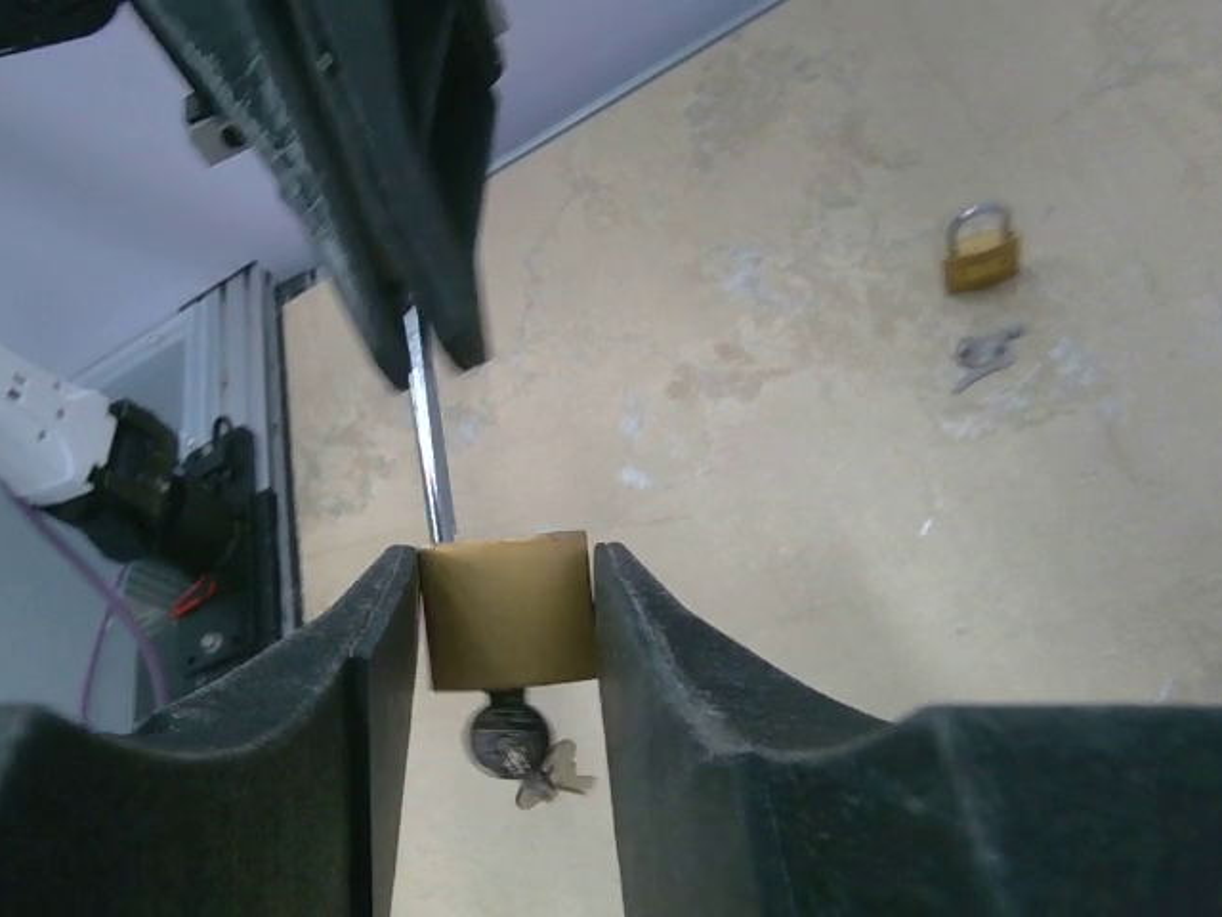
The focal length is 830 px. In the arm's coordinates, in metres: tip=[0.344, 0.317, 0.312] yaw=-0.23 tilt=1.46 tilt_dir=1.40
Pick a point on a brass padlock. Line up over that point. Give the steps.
Brass padlock: at (506, 621)
Spot straight below the gripper: (506, 556)
Offset right in the picture ≈ 0.001 m
Offset up in the picture ≈ -0.013 m
Picture right, in the arm's axes = (cos(yaw), sin(yaw)) = (cos(-0.23), sin(-0.23)) = (0.974, -0.228)
Picture up, in the arm's axes = (-sin(yaw), cos(yaw)) = (0.228, 0.974)
Move = offset right × picture right + offset up × picture up = 0.001 × (0.974, -0.228) + (-0.013) × (0.228, 0.974) = (-0.002, -0.013) m
Goal = tip + move = (0.344, 0.317) + (-0.002, -0.013) = (0.342, 0.304) m
Distance to move = √((-0.002)² + (-0.013)²) = 0.013 m
Already lined up (within 0.02 m)? 0.013 < 0.02, so yes
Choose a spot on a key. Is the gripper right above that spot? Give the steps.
Key: at (518, 742)
Spot straight below the gripper: (506, 556)
Offset right in the picture ≈ -0.003 m
Offset up in the picture ≈ -0.030 m
Picture right, in the arm's axes = (cos(yaw), sin(yaw)) = (cos(-0.23), sin(-0.23)) = (0.974, -0.228)
Picture up, in the arm's axes = (-sin(yaw), cos(yaw)) = (0.228, 0.974)
Move = offset right × picture right + offset up × picture up = -0.003 × (0.974, -0.228) + (-0.030) × (0.228, 0.974) = (-0.010, -0.029) m
Goal = tip + move = (0.344, 0.317) + (-0.010, -0.029) = (0.334, 0.288) m
Distance to move = √((-0.010)² + (-0.029)²) = 0.031 m
Lined up (within 0.02 m)? 0.031 ≥ 0.02, so no
